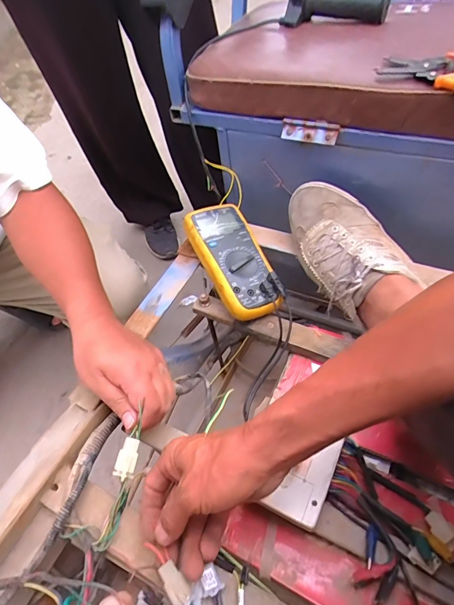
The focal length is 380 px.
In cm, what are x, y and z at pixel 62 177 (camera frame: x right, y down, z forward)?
(-60.9, -46.0, 140.1)

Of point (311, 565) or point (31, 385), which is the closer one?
point (311, 565)

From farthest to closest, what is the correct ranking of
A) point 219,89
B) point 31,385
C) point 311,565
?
point 31,385 → point 219,89 → point 311,565

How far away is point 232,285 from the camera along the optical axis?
496mm

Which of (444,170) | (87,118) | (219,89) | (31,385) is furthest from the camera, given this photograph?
(31,385)

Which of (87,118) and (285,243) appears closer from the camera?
(285,243)

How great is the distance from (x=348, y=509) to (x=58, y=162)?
1.516 m

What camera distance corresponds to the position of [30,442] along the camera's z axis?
0.877m

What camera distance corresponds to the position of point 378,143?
462 millimetres

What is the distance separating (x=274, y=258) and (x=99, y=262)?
33.5 cm

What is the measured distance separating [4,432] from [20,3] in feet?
2.835

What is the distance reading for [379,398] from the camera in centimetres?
26.6

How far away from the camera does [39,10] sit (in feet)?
2.133

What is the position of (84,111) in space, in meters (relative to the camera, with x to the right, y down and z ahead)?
(-0.309, -0.413, 0.823)

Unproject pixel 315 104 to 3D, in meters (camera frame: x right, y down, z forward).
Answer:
(0.107, -0.240, 0.463)

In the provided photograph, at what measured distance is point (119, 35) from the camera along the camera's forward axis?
2.435ft

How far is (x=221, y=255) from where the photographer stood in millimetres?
512

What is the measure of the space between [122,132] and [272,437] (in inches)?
32.49

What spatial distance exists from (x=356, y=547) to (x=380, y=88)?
473 mm

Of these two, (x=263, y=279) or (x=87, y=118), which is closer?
(x=263, y=279)

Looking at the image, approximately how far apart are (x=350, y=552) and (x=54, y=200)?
1.761 feet

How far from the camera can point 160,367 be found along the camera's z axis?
0.423 metres

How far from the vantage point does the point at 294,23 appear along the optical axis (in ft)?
1.804
